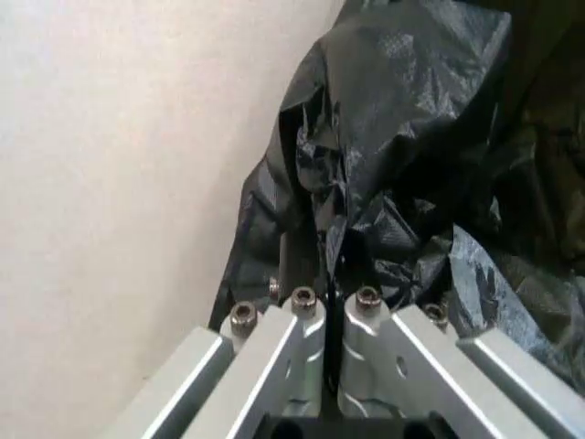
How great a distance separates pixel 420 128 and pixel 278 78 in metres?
0.145

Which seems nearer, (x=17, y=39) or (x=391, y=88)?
(x=391, y=88)

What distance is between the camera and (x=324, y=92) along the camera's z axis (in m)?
0.121

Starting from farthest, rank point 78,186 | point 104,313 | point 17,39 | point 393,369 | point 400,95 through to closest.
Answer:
point 104,313 > point 78,186 > point 17,39 > point 400,95 > point 393,369

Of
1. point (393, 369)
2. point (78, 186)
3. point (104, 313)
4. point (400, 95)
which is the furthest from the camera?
point (104, 313)

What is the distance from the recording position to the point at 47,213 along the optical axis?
234 millimetres

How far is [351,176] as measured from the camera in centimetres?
10.7

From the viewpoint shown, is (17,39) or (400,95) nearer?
(400,95)

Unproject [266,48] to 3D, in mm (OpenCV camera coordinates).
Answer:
(-18, -96, 218)

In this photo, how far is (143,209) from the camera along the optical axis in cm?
24.7

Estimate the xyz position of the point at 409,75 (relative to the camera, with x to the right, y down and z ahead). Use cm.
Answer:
(4.5, -4.1, 11.1)

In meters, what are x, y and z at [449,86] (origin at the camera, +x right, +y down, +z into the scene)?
(0.060, -0.038, 0.110)

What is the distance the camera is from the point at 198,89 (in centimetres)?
22.0

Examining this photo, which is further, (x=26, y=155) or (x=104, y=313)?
(x=104, y=313)

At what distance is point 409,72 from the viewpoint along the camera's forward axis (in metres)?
0.111

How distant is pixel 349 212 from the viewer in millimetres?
109

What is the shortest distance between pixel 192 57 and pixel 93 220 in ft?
0.433

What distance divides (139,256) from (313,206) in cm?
20.6

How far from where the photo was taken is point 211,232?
0.875 ft

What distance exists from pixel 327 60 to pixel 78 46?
180mm

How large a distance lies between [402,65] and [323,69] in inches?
1.21

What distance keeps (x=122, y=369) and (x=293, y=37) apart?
297mm

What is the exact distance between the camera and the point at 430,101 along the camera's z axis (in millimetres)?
108
